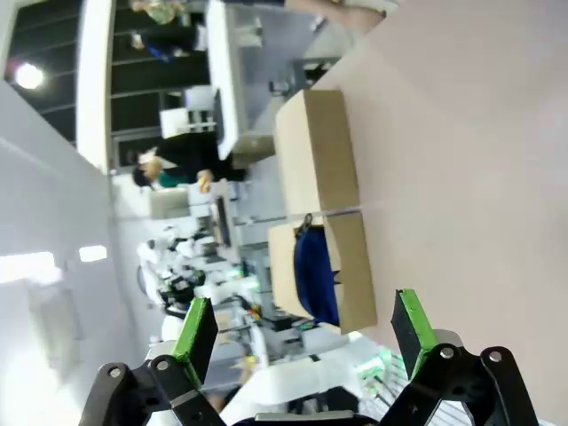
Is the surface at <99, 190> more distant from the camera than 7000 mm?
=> no
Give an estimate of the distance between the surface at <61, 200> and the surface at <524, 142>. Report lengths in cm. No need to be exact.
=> Straight line: 381 cm.
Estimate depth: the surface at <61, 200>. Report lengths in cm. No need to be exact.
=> About 297 cm.
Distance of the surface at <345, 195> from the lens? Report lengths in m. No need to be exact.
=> It's about 0.62 m away.
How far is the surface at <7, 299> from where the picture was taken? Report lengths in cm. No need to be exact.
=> Estimated at 161 cm.
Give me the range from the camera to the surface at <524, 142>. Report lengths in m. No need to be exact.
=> 0.28 m, roughly.
